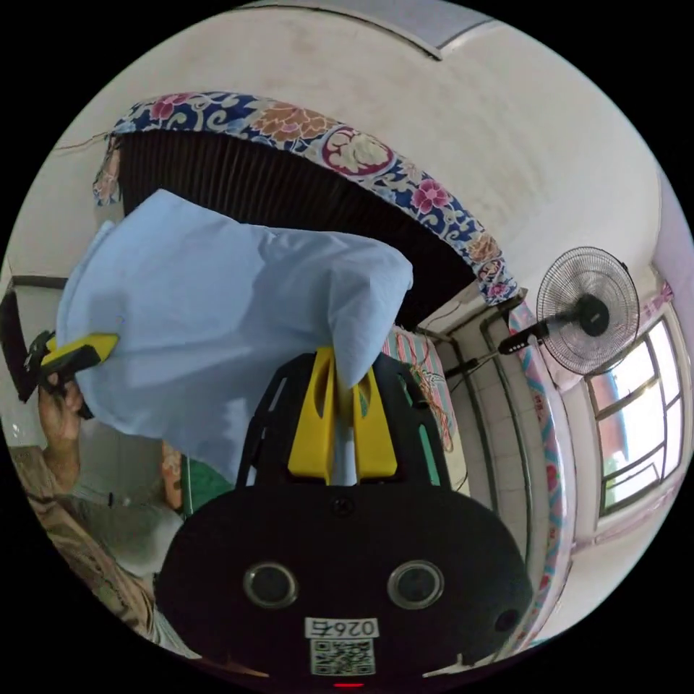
What's the depth to the spot at pixel 504,303, in cm? Digits only.

115.3

Given the spot at pixel 481,416 and the spot at pixel 255,508, return the one farther from the camera.

spot at pixel 481,416

How far does the spot at pixel 390,208 lie from the point of view of this shot, in cm? Digits only.

57.6

Work out how far the spot at pixel 492,366 is from the camera's viewpoint. I need it in cm. Digits only.

120.3

